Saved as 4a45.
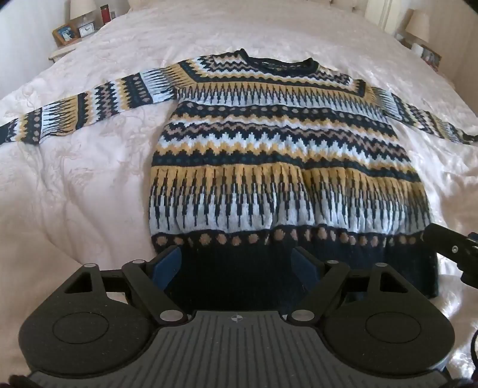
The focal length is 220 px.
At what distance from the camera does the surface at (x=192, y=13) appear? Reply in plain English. The surface at (x=192, y=13) has a depth from the camera of 669 millimeters.
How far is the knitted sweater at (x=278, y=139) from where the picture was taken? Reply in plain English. The knitted sweater at (x=278, y=139) is at a depth of 273 millimeters.
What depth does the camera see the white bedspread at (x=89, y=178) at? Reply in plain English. The distance from the camera to the white bedspread at (x=89, y=178) is 238 millimeters.
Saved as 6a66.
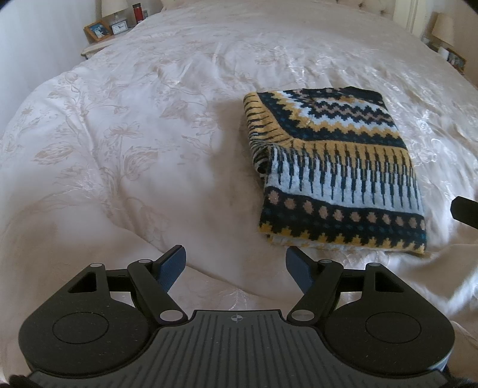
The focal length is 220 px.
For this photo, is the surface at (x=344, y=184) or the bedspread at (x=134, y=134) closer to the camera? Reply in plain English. Between the surface at (x=344, y=184) and the bedspread at (x=134, y=134), the one closer to the camera is the surface at (x=344, y=184).
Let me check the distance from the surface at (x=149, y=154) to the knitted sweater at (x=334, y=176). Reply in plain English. distance from the surface at (x=149, y=154) to the knitted sweater at (x=334, y=176) is roughly 226 millimeters
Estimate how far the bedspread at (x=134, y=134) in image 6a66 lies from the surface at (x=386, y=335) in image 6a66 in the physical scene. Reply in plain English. From the surface at (x=386, y=335) in image 6a66 to the bedspread at (x=134, y=134) in image 6a66 it is 350 millimeters.
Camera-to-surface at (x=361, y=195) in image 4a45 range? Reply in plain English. The distance between the lens and the surface at (x=361, y=195) in image 4a45 is 233 millimeters.
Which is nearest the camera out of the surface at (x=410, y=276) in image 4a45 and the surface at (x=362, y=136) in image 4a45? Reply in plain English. In the comparison between the surface at (x=410, y=276) in image 4a45 and the surface at (x=362, y=136) in image 4a45, the closer to the camera is the surface at (x=410, y=276) in image 4a45.
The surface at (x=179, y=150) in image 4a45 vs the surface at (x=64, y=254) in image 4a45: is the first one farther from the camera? Yes
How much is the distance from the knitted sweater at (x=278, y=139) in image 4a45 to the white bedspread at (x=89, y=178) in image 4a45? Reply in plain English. A string stretched from the knitted sweater at (x=278, y=139) in image 4a45 to the white bedspread at (x=89, y=178) in image 4a45 would measure 243 millimeters.
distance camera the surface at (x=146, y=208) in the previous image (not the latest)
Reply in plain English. Looking through the camera, the surface at (x=146, y=208) in the previous image (not the latest) is about 220 millimeters away.
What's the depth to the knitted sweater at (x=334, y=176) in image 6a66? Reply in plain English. The knitted sweater at (x=334, y=176) in image 6a66 is at a depth of 203 millimeters.
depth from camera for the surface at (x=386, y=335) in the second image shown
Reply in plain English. The distance from the camera to the surface at (x=386, y=335) in the second image shown is 44 millimeters.
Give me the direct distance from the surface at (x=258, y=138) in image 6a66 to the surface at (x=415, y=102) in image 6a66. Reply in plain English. Taking depth into account, the surface at (x=258, y=138) in image 6a66 and the surface at (x=415, y=102) in image 6a66 are 400 millimeters apart.
